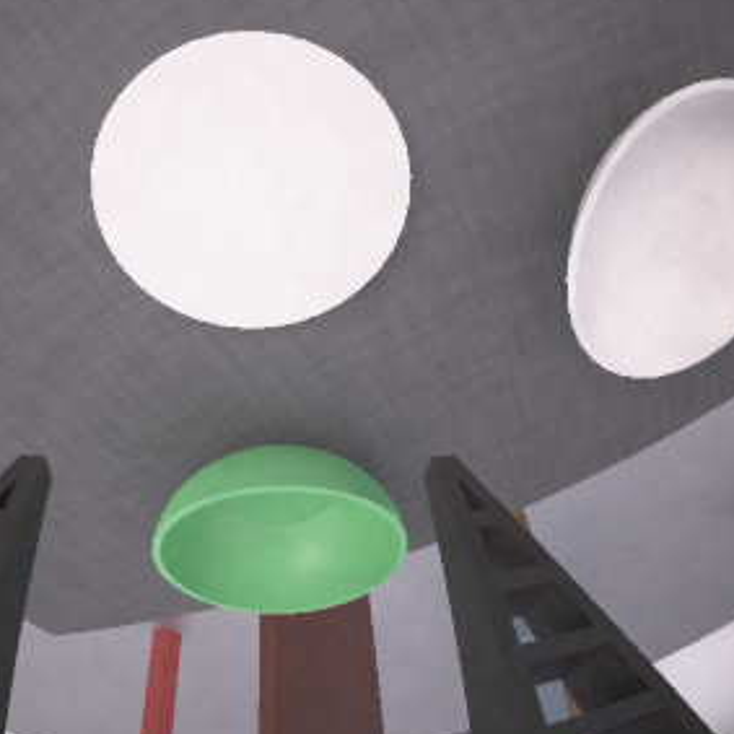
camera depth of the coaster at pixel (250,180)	145 mm.
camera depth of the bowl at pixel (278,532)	251 mm.
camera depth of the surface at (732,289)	187 mm.
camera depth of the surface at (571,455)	259 mm.
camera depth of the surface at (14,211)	140 mm.
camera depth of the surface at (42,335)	170 mm.
